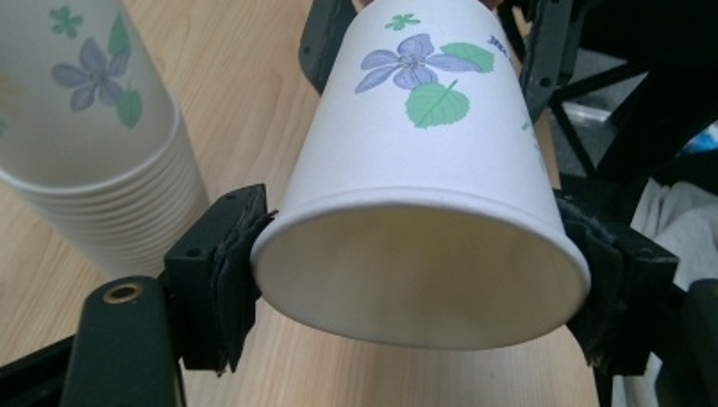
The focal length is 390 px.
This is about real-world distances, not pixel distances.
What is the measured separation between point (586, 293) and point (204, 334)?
75mm

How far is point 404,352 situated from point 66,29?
0.688 feet

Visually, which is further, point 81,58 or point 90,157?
point 90,157

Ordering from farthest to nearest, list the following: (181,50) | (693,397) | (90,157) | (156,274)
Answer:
1. (181,50)
2. (156,274)
3. (90,157)
4. (693,397)

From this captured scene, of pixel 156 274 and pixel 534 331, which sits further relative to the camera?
pixel 156 274

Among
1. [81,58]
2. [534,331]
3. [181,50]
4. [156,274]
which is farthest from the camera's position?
[181,50]

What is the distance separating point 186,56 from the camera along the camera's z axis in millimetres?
340

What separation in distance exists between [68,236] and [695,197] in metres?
0.441

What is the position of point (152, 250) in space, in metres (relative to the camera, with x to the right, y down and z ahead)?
(-0.103, 0.024, 0.193)

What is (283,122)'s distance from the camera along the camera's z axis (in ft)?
1.022

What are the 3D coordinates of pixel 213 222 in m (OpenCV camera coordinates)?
(-0.031, 0.004, 0.082)

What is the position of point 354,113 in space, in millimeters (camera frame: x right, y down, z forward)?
(-1, -18, 79)

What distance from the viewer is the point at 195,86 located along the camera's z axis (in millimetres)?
322

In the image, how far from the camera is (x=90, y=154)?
0.136 metres

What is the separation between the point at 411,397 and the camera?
212 mm

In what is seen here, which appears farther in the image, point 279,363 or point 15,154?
point 279,363

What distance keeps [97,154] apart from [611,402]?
302 millimetres

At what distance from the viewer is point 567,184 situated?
0.362 metres

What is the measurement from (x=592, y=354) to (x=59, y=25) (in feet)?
0.517

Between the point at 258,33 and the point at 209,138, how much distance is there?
13.9cm

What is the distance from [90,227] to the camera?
0.164 m

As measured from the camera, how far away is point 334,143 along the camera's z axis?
75 mm

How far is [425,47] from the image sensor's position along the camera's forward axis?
87 mm
